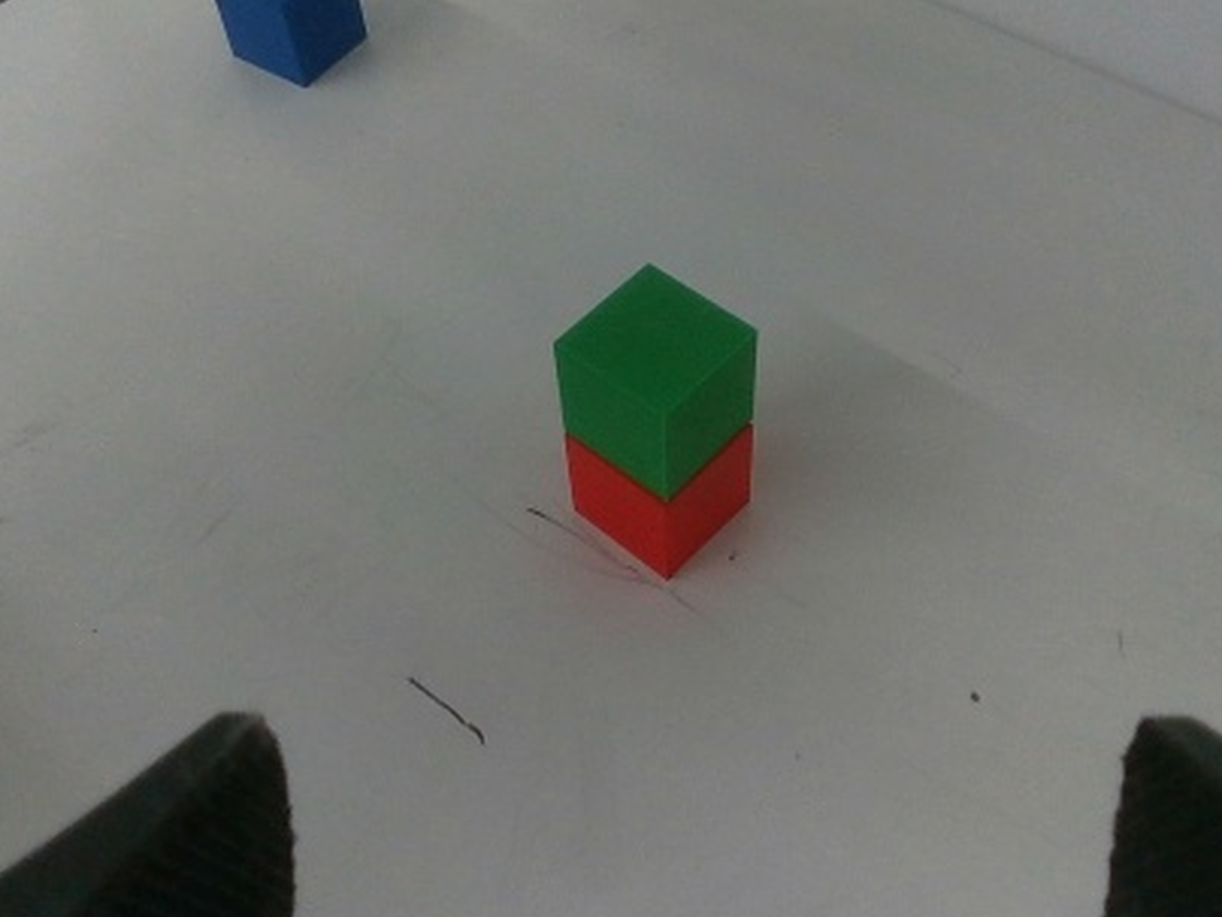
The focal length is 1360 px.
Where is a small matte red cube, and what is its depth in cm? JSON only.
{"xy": [663, 531], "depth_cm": 49.9}
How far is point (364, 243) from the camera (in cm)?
64.7
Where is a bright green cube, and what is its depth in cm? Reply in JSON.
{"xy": [654, 355], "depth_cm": 44.9}
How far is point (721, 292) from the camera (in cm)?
61.6
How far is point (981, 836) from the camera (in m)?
0.458
